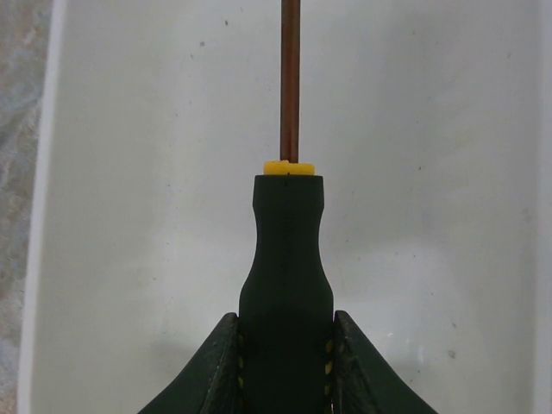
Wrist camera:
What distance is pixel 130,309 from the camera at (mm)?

167 mm.

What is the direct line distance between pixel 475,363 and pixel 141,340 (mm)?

159 mm.

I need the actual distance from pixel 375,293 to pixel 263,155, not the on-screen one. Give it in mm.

86 mm.

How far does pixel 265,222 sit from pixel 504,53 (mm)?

151 mm.

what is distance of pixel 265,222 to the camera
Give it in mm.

84 mm.

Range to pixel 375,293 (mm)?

157 mm.

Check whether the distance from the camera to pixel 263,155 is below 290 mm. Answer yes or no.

Yes.

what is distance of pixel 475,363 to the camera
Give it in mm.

151 mm.

